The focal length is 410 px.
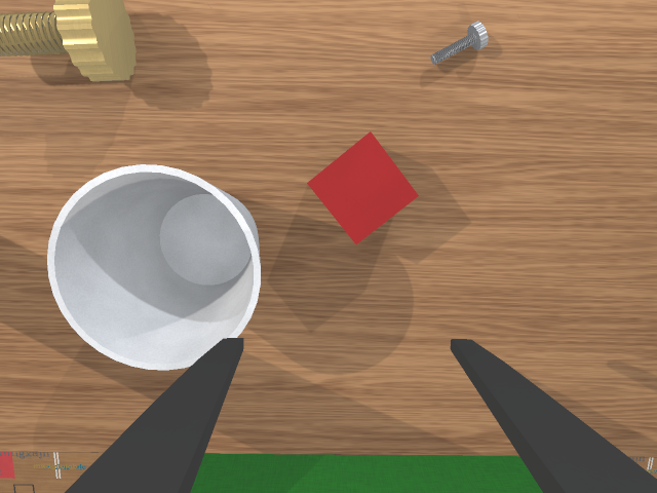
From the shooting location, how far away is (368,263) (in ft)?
0.86

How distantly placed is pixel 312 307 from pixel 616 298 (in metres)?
0.20

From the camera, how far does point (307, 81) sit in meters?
0.24

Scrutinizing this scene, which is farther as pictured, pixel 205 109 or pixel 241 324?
pixel 205 109

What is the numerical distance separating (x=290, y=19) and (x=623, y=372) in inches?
12.38

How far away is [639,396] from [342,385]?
20.6cm

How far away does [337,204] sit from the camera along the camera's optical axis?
0.699 ft

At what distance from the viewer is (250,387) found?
27.6 centimetres

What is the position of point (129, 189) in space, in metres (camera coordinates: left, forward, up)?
(0.092, 0.190, 0.026)

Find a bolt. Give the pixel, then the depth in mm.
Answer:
(471, 38), 229 mm

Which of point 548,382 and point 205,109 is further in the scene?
point 548,382

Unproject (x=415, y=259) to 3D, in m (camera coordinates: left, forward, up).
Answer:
(-0.056, 0.262, -0.008)

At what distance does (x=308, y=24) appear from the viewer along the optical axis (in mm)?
235

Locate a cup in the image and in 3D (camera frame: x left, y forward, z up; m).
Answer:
(154, 265), at (0.103, 0.243, -0.011)

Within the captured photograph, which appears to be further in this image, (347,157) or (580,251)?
(580,251)

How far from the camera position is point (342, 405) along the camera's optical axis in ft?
0.92

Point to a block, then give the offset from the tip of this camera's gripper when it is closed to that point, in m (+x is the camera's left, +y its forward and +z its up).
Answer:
[362,188], offset (-0.012, 0.080, 0.061)

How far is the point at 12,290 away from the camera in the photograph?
0.26 meters

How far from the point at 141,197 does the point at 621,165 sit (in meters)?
0.28

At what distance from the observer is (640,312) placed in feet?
0.89
